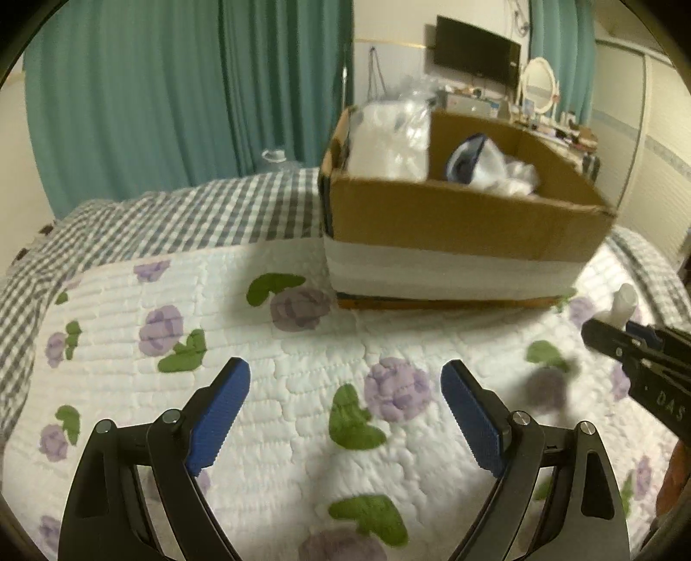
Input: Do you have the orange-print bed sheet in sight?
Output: No
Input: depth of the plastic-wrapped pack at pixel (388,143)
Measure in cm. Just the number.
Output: 14.0
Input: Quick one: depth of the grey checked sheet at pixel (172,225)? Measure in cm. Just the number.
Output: 29.4
